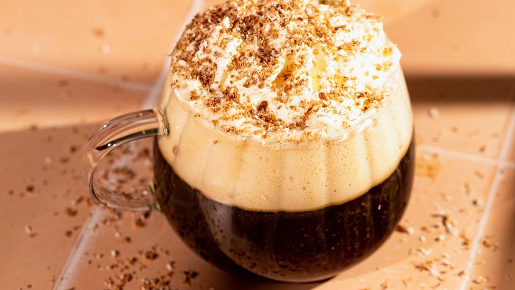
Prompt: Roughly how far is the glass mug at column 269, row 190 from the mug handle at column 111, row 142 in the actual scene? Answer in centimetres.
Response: 6.6 cm

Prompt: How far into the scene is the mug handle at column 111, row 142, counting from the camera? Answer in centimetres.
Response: 34.7 cm

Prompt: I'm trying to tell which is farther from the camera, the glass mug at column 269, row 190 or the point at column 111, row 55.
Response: The point at column 111, row 55

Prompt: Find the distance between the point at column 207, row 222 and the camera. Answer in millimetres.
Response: 340 mm

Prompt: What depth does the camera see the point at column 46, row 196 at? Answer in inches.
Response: 16.8 in

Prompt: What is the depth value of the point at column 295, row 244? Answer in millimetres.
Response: 332 mm

